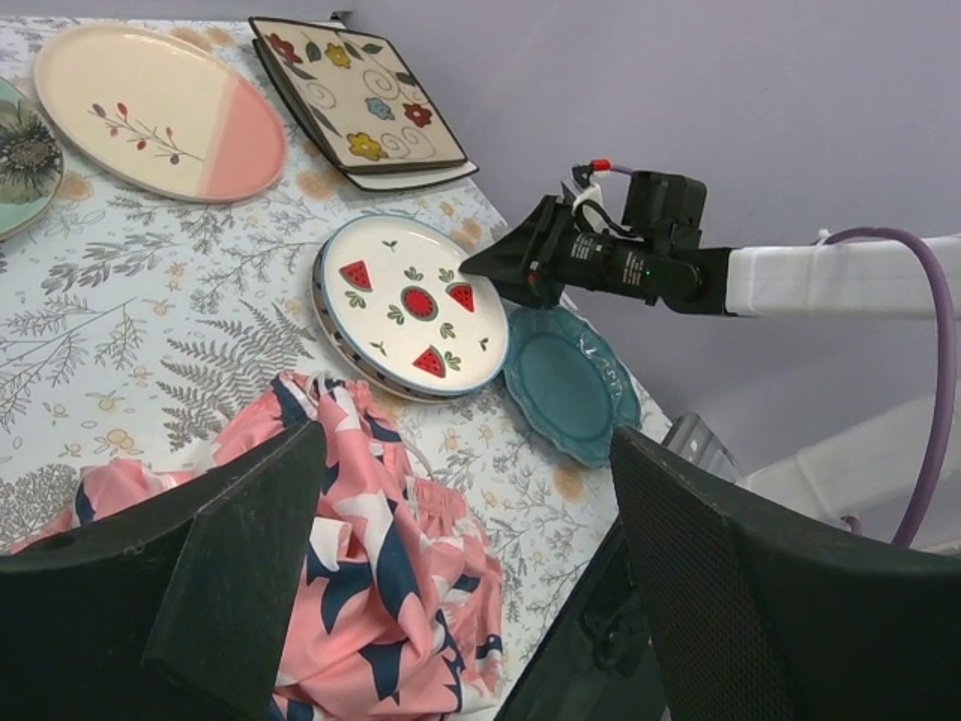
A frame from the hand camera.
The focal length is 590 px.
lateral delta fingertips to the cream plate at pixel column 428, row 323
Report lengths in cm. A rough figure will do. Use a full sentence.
The left-right offset of the cream plate at pixel column 428, row 323 with respect to the end effector is 4 cm left.
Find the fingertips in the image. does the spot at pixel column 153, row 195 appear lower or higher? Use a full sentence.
The spot at pixel column 153, row 195 is higher in the image.
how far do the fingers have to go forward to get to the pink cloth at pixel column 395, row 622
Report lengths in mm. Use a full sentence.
Looking down the gripper's axis, the fingertips are behind the pink cloth at pixel column 395, row 622 by 19 mm.
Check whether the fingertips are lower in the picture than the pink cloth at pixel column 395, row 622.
No.
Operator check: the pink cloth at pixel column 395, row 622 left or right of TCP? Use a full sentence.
To center on the pink cloth at pixel column 395, row 622, the arm must translate left.
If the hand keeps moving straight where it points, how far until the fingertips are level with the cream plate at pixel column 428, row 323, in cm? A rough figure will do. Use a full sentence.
Measured along the approach axis, the fingertips are short of the cream plate at pixel column 428, row 323 by 32 cm.
